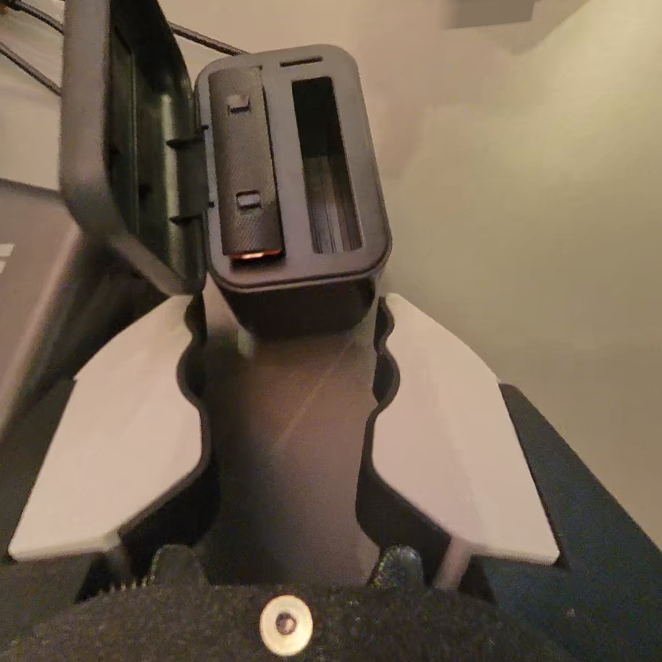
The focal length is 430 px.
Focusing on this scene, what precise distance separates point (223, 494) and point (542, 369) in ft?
0.37

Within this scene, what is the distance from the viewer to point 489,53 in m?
0.19

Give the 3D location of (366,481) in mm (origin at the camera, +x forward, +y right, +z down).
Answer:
(74, 6, 25)

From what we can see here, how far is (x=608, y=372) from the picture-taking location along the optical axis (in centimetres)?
15.3

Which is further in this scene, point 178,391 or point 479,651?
point 178,391

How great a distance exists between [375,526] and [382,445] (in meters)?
0.01

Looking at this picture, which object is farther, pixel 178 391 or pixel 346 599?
pixel 178 391

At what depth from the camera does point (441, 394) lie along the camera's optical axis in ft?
0.30

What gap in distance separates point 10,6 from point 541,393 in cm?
26.7

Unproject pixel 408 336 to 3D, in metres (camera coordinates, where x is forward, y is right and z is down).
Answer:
(0.107, 0.018, 0.002)

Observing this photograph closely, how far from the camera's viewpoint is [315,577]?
0.13m

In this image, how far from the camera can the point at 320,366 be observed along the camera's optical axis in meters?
0.15

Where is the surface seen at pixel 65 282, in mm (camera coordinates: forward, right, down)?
(94, -61, -11)

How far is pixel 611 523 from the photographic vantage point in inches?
2.73

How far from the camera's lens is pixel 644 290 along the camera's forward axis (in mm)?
161

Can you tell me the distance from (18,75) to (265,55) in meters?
0.14

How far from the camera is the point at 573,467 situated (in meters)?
0.08

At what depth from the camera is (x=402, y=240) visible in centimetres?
16.5

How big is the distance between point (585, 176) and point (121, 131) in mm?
166
